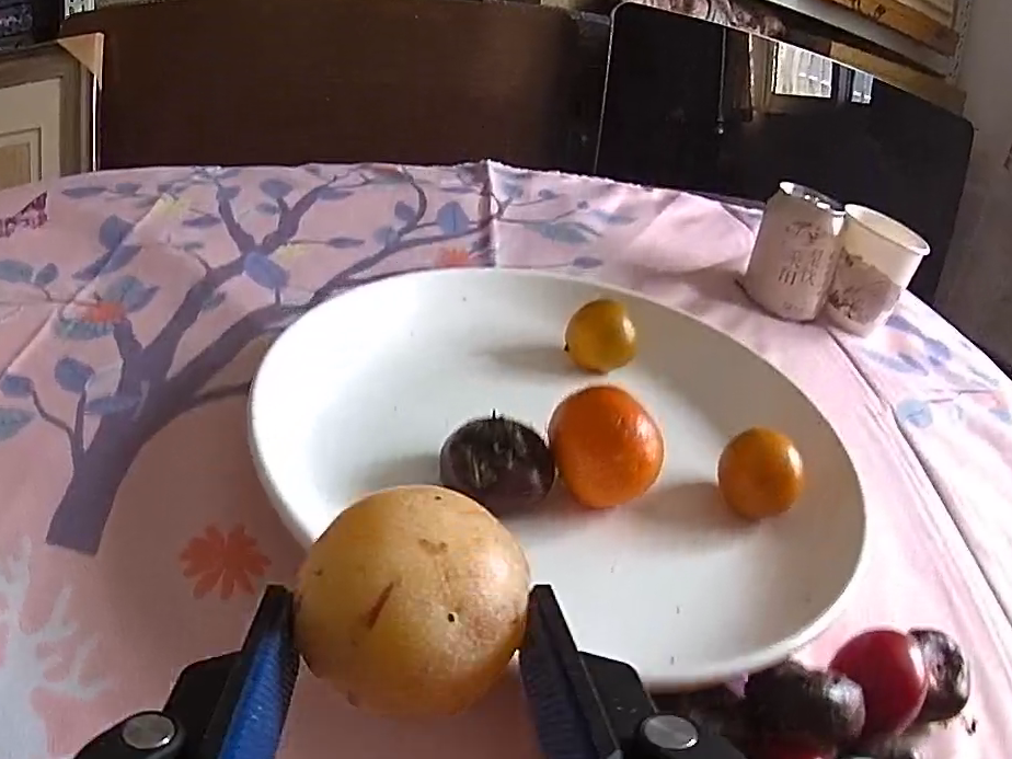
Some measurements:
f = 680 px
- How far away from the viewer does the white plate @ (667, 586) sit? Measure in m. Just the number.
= 0.225
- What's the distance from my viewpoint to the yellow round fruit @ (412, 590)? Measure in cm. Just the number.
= 10.2
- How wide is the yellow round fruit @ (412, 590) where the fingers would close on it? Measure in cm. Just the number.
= 3.8
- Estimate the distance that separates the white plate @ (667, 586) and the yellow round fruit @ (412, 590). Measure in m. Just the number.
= 0.156
